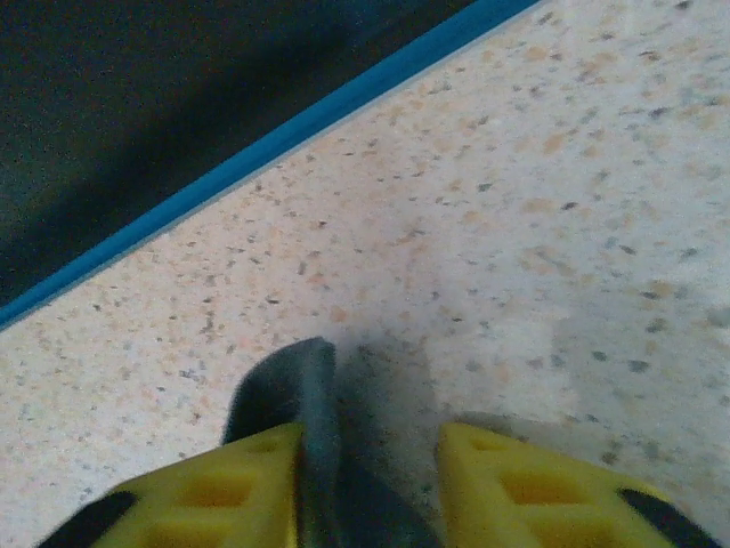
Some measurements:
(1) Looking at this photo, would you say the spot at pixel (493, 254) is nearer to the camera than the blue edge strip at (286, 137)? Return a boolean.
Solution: true
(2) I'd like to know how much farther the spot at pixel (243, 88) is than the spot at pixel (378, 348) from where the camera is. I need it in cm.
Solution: approximately 2.2 cm
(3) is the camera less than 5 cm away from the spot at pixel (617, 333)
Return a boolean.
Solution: false
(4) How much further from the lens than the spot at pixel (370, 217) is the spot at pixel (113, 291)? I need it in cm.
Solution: approximately 4.5 cm
